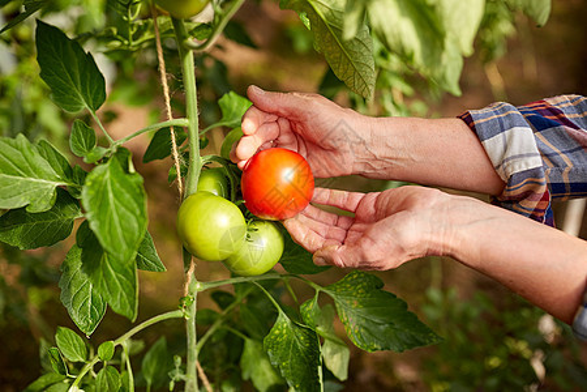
true distance the ripe red tomato near (277, 184) to the green tomato near (210, 226): 9.2 centimetres
grip width for the ripe red tomato near (277, 184): 7.3 centimetres
the green tomato near (210, 226) measured width: 6.5 centimetres
depth to the ripe red tomato near (277, 184): 70.7 centimetres
